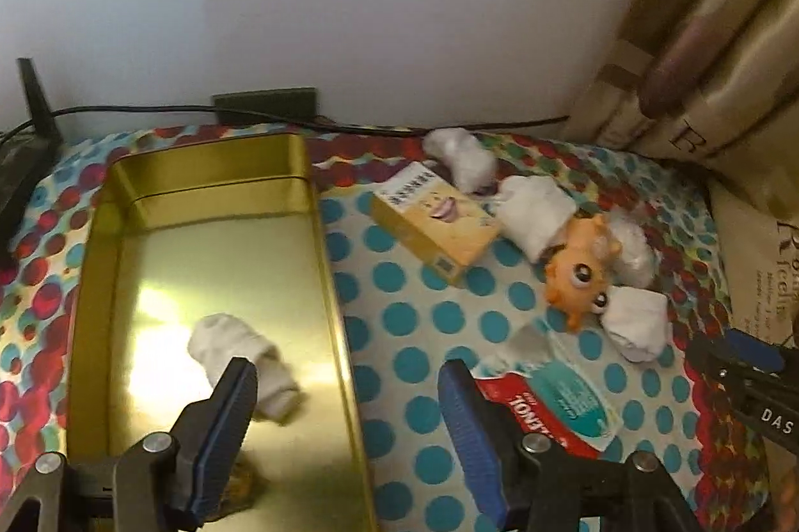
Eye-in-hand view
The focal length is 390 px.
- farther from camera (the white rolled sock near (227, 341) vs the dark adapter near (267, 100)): dark adapter
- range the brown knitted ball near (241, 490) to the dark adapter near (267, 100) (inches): 13.0
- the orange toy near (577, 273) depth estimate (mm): 241
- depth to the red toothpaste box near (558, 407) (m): 0.206
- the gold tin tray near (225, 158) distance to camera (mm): 292
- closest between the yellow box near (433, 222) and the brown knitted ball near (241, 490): brown knitted ball
